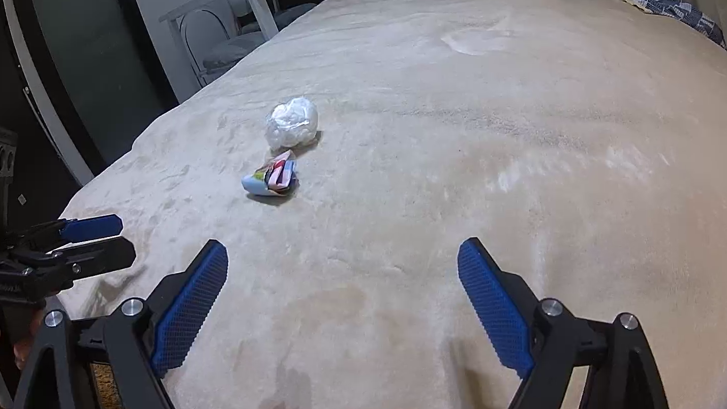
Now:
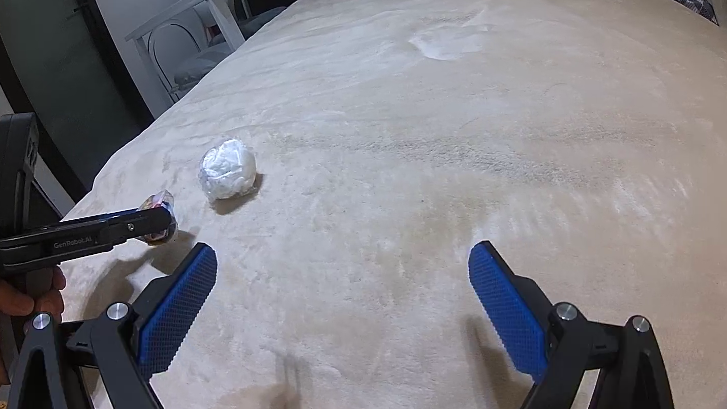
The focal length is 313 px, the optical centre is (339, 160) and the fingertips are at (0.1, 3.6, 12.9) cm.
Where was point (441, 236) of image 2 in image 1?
[475, 174]
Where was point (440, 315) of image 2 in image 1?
[480, 226]
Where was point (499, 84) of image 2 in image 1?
[518, 75]
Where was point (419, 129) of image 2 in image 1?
[455, 101]
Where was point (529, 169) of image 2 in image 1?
[541, 134]
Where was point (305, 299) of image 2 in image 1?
[368, 218]
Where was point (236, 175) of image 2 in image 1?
[302, 127]
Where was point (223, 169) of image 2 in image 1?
[292, 120]
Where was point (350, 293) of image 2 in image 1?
[406, 212]
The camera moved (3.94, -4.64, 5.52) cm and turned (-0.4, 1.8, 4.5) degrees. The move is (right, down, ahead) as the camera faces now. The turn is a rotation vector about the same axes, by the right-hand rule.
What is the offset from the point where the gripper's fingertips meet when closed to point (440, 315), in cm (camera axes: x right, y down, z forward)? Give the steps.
Same point in image 1: (480, 226)
Lens distortion: too large to triangulate
Depth: about 14.7 cm
Right of the camera: about 5.4 cm
Down from the camera: about 8.3 cm
From the fingertips = (right, down, depth) - fingertips = (5.4, 8.3, 14.7) - (0.1, 3.6, 12.9) = (5.3, 4.7, 1.8) cm
Would closing now pinch that exact spot? no
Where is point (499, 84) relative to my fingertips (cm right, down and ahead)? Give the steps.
Same point in image 1: (518, 75)
Lens distortion: too large to triangulate
Depth: about 27.8 cm
Right of the camera: about 16.0 cm
Down from the camera: about -7.7 cm
From the fingertips = (right, down, depth) - fingertips = (16.0, -7.7, 27.8) - (0.1, 3.6, 12.9) = (15.9, -11.3, 14.9) cm
Would closing now pinch that exact spot? no
